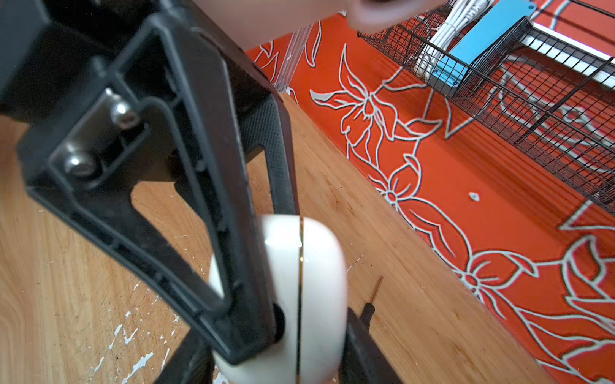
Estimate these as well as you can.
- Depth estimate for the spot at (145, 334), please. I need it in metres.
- Looks like 0.275 metres.
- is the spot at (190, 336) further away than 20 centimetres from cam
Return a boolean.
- false
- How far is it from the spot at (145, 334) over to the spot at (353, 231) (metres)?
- I'd say 0.392 metres.
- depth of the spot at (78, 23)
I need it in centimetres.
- Looks like 5.4 centimetres.
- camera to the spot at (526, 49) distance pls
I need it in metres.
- About 0.470 metres.
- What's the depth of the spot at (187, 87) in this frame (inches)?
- Estimated at 2.3 inches.
